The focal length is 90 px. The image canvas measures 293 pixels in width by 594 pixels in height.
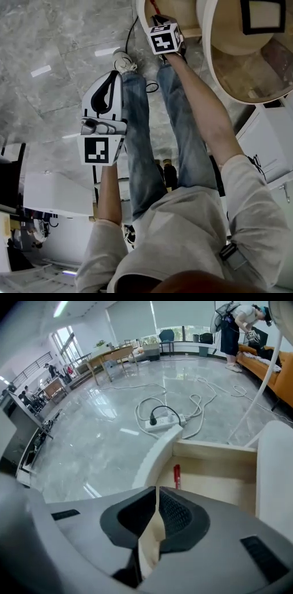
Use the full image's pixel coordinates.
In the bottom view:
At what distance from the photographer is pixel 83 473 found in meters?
0.420

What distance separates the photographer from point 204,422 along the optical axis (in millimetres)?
374

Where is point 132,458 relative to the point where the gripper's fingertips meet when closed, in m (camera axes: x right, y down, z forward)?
(-0.073, 0.000, 0.276)

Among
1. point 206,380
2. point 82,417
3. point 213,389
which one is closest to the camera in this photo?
point 213,389

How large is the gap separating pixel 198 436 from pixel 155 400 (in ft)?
1.250

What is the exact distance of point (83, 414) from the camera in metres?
0.786

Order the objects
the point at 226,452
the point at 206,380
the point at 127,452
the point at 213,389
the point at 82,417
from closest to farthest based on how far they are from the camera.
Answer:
the point at 226,452 < the point at 127,452 < the point at 213,389 < the point at 206,380 < the point at 82,417

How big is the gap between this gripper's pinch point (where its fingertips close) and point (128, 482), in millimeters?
259

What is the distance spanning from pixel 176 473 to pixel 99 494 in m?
0.347

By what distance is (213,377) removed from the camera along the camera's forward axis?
0.595 m

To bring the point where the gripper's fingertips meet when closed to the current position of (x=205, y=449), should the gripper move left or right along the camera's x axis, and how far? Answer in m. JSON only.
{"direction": "right", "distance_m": 0.123}

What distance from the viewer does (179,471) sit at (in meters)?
0.214

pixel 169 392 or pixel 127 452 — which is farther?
pixel 169 392

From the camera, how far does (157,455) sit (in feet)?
0.506

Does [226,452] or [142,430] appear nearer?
[226,452]

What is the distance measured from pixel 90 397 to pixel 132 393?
77.8cm

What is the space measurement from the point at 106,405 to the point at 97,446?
448mm

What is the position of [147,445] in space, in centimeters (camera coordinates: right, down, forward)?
(0.6, -1.2, 39.5)

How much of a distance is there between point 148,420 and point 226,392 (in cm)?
70.4

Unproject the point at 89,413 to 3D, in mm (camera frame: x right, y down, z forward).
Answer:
(-550, -316, 737)

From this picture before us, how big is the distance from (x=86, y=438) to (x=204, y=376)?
1.236 metres

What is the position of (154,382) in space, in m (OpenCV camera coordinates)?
(0.060, -0.635, 0.726)

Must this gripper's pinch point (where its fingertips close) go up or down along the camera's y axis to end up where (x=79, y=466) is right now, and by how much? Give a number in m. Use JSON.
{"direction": "down", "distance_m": 0.063}

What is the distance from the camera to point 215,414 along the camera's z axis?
1.236 ft

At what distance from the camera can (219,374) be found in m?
0.628

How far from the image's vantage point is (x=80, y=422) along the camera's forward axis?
27.64 inches

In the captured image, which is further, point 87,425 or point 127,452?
point 87,425
